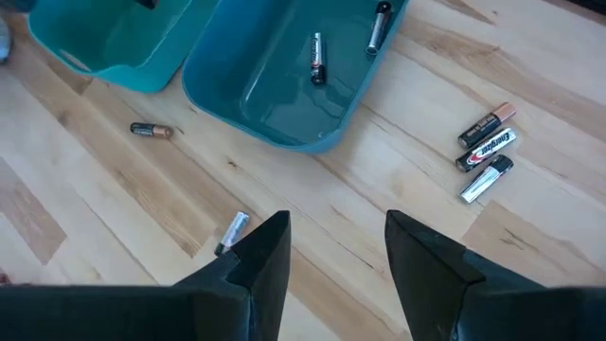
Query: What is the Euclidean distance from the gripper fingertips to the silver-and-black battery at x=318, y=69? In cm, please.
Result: 22.6
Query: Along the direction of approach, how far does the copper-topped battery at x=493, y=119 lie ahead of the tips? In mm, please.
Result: 162
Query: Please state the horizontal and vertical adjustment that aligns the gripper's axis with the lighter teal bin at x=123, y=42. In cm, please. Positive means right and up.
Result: [-24.5, 7.7]
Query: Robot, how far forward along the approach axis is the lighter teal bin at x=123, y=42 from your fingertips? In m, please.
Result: 0.328
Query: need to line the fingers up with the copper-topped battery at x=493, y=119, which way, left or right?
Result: right
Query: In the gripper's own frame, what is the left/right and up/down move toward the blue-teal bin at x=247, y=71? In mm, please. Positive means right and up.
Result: [-73, 43]
